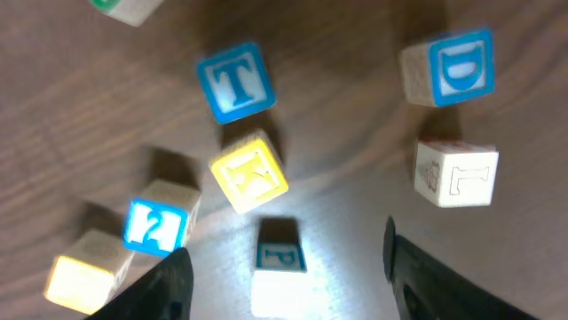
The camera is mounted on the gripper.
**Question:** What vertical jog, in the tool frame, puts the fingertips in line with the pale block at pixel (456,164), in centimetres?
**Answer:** up 0.6 cm

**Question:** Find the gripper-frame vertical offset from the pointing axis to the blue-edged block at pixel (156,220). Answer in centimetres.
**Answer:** down 2.0 cm

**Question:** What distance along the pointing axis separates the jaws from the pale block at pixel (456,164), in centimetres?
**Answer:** 6.3 cm

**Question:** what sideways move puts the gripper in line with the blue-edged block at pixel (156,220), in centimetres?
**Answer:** left 6.5 cm

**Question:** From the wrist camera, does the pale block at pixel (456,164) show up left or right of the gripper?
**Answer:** right

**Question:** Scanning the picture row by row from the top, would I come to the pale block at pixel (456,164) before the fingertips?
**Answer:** yes

